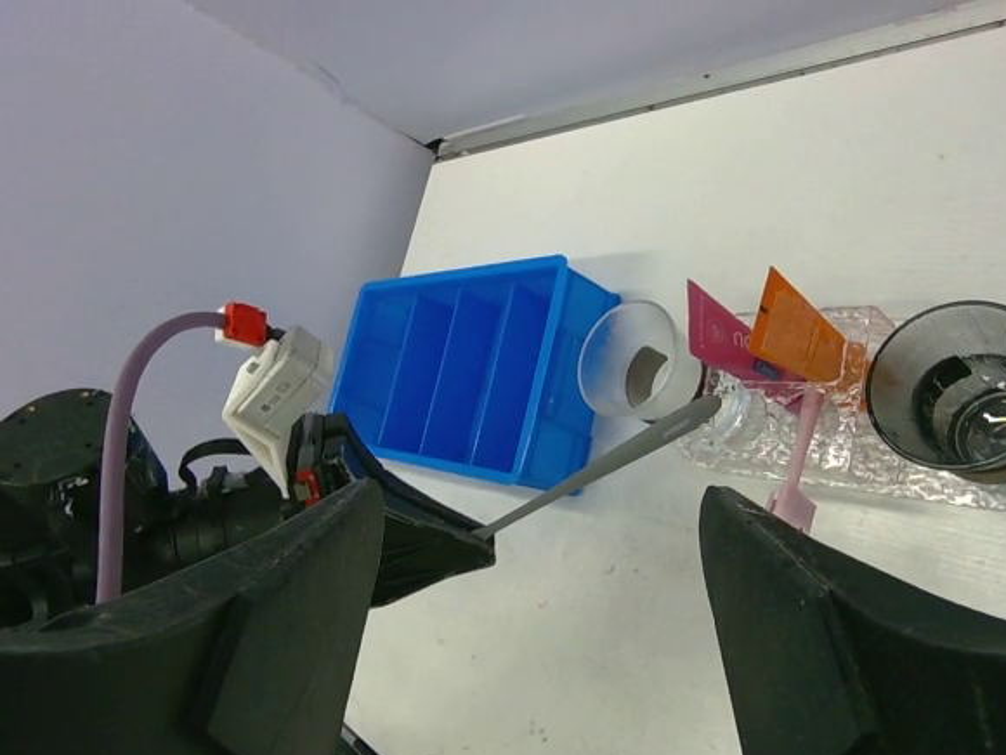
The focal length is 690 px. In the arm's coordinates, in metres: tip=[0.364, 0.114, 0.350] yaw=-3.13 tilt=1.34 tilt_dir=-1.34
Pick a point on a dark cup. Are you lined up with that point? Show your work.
Dark cup: at (965, 382)
Going straight down, the gripper lands at: (956, 616)
Error right in the image ~ 0.039 m
Error up in the image ~ 0.117 m
Image right, in the arm's axes = (cos(yaw), sin(yaw)) = (cos(-3.13), sin(-3.13)) = (-1.000, -0.012)
Image up, in the arm's axes = (-sin(yaw), cos(yaw)) = (0.012, -1.000)
Move = error right * image right + error up * image up = 0.039 * (-1.000, -0.012) + 0.117 * (0.012, -1.000) = (-0.038, -0.117) m
New position = tip + move = (0.364, 0.114) + (-0.038, -0.117) = (0.326, -0.003) m
Length of the move = sqrt((-0.038)**2 + (-0.117)**2) = 0.123 m
Lined up (within 0.02 m)? 0.123 >= 0.02, so no
